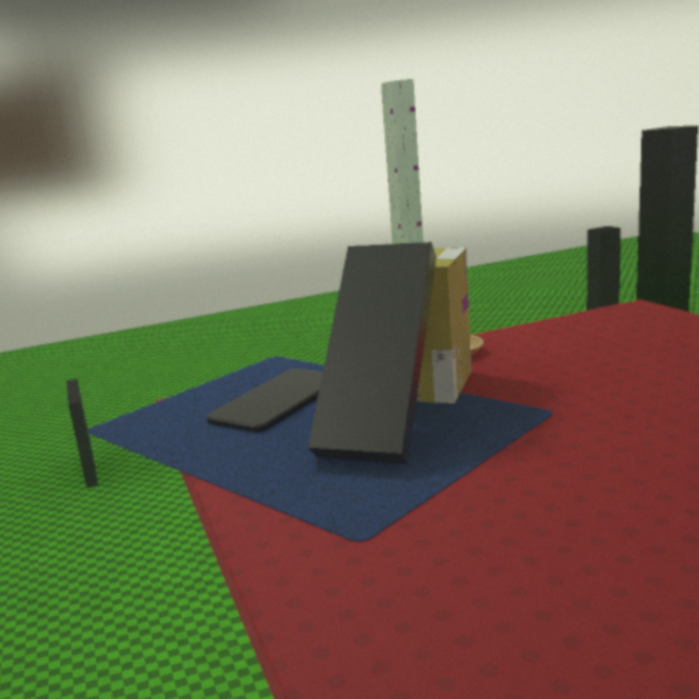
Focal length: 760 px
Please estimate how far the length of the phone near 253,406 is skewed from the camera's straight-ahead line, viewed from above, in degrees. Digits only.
33
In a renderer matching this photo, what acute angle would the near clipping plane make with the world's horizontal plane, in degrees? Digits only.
73
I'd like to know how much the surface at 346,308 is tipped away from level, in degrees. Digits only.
44
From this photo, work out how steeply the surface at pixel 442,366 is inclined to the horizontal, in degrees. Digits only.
90
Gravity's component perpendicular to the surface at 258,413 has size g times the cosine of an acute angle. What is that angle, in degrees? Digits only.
0
